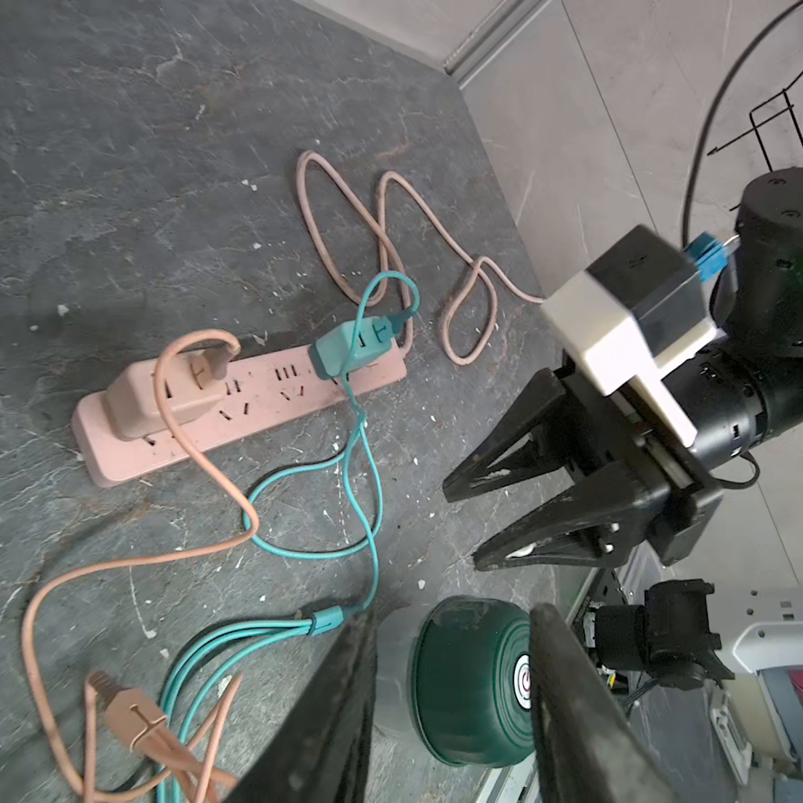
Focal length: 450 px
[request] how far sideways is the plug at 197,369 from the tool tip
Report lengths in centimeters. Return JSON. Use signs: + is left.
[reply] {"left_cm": 12.0}
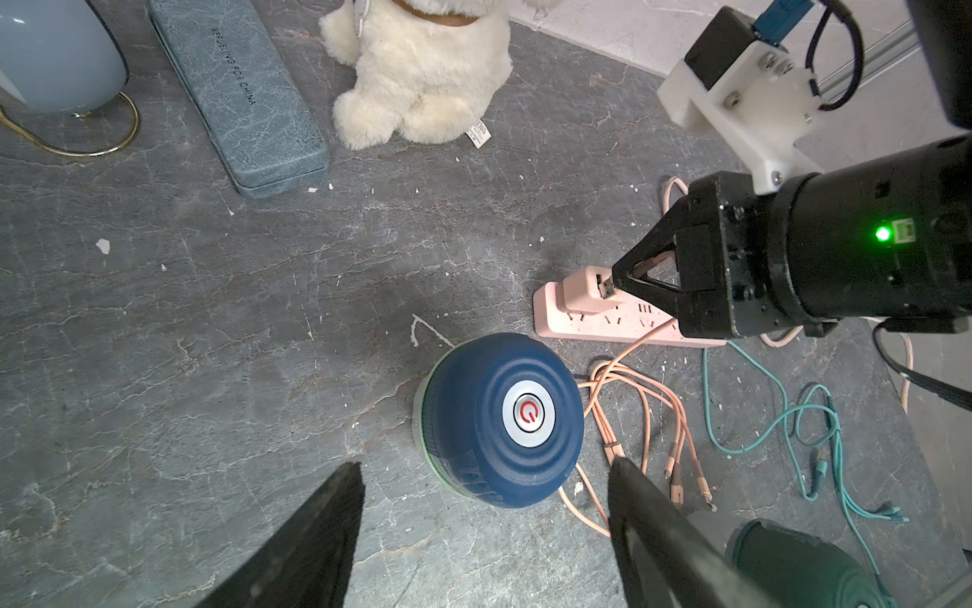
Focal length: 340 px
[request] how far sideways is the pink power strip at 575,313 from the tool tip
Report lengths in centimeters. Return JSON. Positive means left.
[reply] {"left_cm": -8.0}
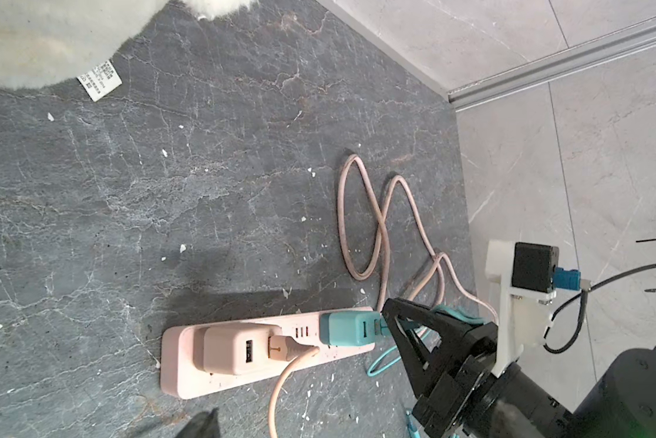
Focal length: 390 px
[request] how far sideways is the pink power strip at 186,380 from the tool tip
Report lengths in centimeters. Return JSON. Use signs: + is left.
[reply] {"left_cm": 11.1}
